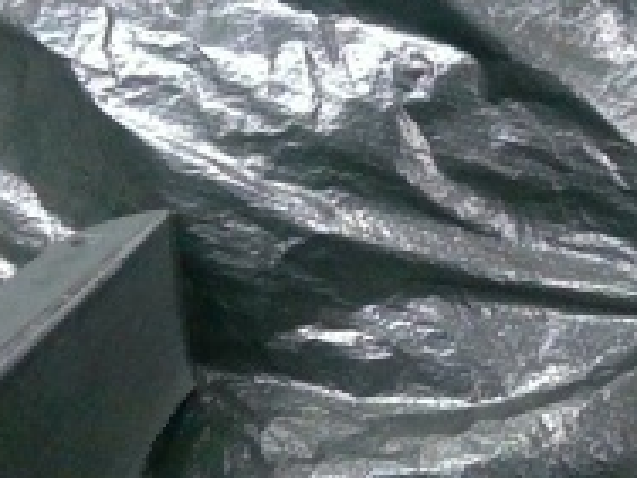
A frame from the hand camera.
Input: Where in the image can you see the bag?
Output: (492, 249)
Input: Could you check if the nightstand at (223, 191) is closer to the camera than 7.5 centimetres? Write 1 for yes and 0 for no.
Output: This image doesn't seem to have a nightstand in it.
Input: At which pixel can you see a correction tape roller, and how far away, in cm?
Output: This photo doesn't show any correction tape roller.
